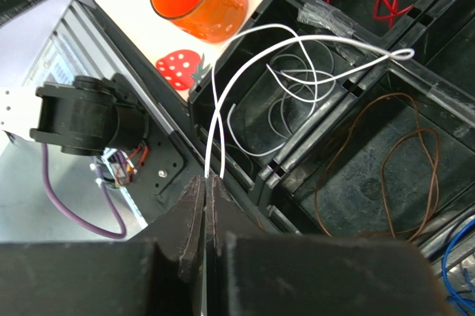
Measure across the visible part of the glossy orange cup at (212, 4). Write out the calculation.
Physical size ≈ 11.4 cm
Opposite edges: (151, 4), (247, 4)
Apparent size = 247 − 151 = 96 px
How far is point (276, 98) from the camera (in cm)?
37.0
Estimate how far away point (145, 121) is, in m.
0.46
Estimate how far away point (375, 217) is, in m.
0.30
